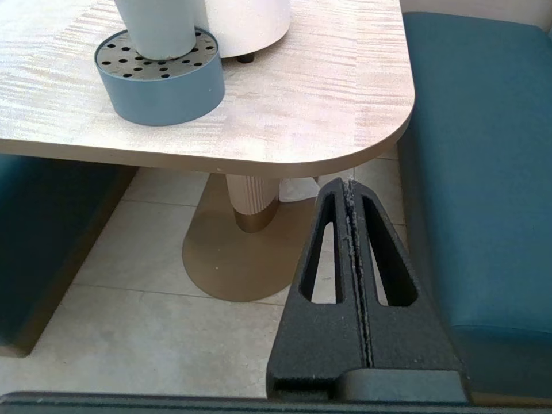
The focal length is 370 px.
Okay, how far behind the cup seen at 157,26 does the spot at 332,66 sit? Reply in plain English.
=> From the camera, the spot at 332,66 is more distant than the cup seen at 157,26 by 4.0 inches.
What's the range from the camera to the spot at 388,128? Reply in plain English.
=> The z-distance from the camera to the spot at 388,128 is 14.7 inches.
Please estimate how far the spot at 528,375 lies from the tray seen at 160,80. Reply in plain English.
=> The distance of the spot at 528,375 from the tray seen at 160,80 is about 31.1 inches.
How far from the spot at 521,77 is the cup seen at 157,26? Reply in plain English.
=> A string stretched from the cup seen at 157,26 to the spot at 521,77 would measure 41.7 inches.
